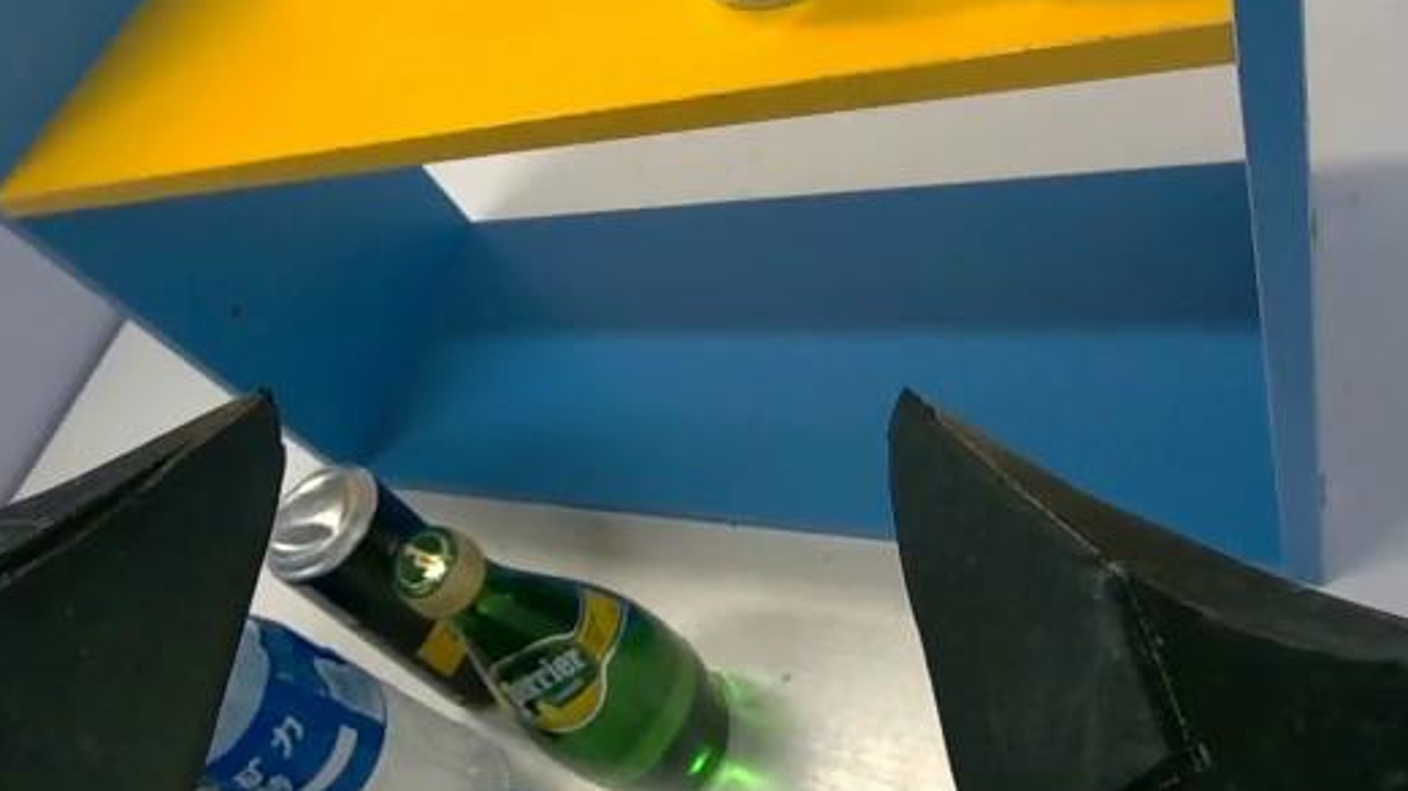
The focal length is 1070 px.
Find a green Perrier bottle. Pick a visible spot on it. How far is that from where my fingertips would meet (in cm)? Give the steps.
Where the fingertips would meet: at (579, 422), depth ≈ 14.9 cm
Green Perrier bottle: at (605, 686), depth ≈ 37.9 cm
Ahead = object depth - fingertip depth = 37.9 - 14.9 = 23.0 cm
Right of the fingertips ≈ 0.1 cm
Down from the fingertips ≈ 12.3 cm
Distance = sqrt(ahead^2 + right^2 + down^2) = sqrt(23.0^2 + 0.1^2 + 12.3^2) = 26.1 cm
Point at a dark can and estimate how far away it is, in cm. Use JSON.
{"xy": [339, 526], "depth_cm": 42.9}
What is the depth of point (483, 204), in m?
0.76
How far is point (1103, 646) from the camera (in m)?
0.08
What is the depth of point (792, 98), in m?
0.27
